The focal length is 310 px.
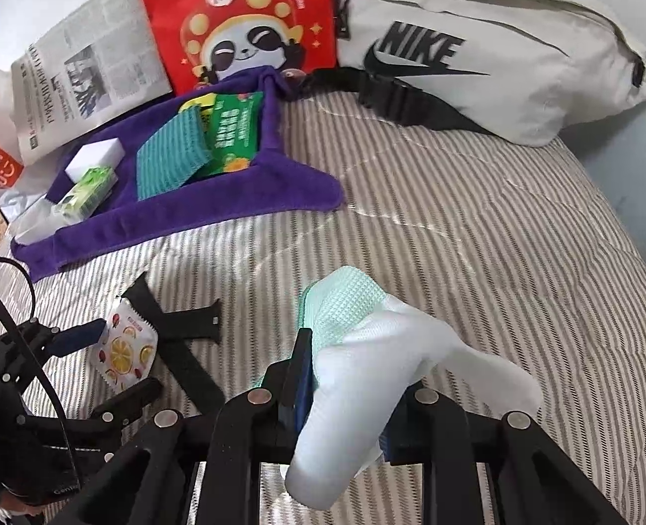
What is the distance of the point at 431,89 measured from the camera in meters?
0.267

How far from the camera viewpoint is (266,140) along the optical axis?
0.240 metres

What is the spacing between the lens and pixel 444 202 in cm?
22.6

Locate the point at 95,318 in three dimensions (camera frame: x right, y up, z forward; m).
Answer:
(-0.203, -0.049, 0.212)

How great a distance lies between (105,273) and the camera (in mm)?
236

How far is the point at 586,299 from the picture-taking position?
0.538 ft

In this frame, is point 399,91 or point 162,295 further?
point 399,91

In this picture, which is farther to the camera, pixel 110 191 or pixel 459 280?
pixel 110 191

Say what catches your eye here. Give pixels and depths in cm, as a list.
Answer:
- sock (374, 369): 7.9 cm

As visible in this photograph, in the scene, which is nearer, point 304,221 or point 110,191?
point 304,221

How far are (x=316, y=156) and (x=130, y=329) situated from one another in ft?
0.721

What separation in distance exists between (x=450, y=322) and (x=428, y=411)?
116 mm

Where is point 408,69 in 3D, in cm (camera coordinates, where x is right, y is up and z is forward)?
(8.8, 20.6, 26.9)

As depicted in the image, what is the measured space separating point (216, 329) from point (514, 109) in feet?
1.055

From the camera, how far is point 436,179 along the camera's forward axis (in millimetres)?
240

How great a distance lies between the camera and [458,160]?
252mm

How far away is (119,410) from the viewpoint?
0.449 feet

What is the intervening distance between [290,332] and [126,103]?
15.84 inches
